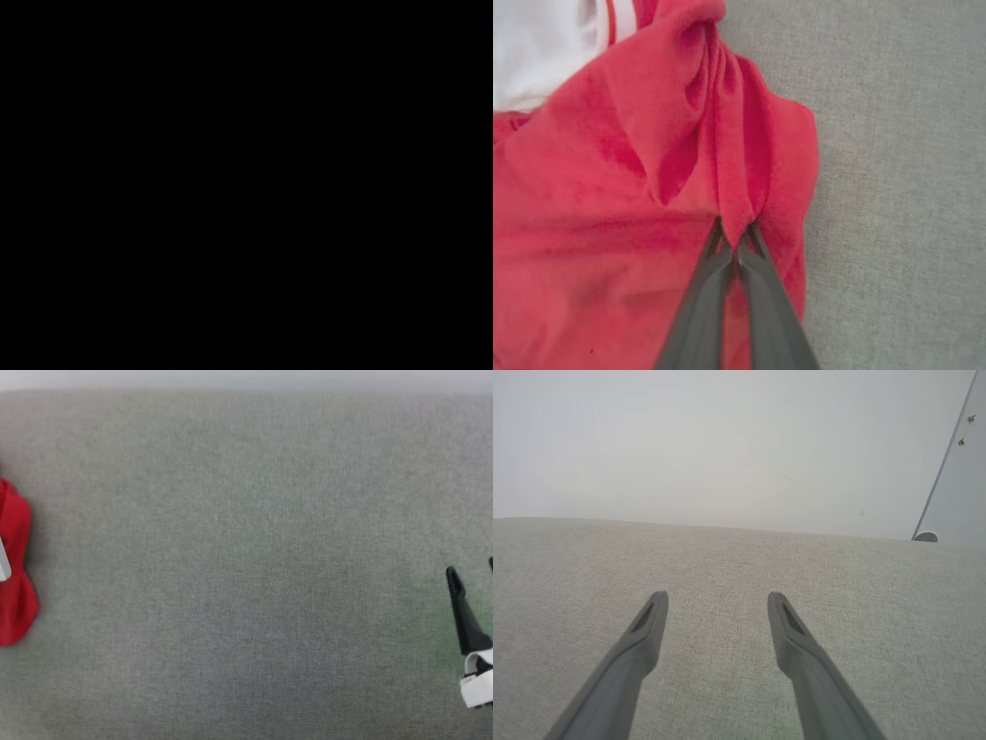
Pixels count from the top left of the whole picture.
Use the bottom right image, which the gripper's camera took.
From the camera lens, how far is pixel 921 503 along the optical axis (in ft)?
1.629

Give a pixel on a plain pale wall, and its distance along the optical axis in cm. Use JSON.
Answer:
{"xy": [694, 447], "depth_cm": 49.9}

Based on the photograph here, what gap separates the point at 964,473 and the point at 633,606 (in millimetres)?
647

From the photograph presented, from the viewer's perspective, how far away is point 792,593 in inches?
9.64

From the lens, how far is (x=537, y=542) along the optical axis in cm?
36.0

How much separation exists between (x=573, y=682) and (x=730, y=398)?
18.52 inches

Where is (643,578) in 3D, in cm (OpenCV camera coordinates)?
(-10.4, 2.6, 26.7)

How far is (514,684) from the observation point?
0.171m

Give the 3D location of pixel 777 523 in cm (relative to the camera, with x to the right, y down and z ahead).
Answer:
(8.1, -6.9, 56.7)

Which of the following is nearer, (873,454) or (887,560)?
(887,560)

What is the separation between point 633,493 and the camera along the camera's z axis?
0.575 m

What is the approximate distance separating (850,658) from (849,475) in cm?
39.1

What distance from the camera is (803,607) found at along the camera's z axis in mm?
230

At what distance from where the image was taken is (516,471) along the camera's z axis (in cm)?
59.0

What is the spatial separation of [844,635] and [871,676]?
3.5cm

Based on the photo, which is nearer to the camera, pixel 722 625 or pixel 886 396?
pixel 722 625

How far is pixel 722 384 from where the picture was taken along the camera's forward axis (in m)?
0.433

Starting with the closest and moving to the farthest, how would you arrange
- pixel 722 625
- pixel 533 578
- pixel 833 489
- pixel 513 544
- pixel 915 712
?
1. pixel 915 712
2. pixel 722 625
3. pixel 533 578
4. pixel 513 544
5. pixel 833 489
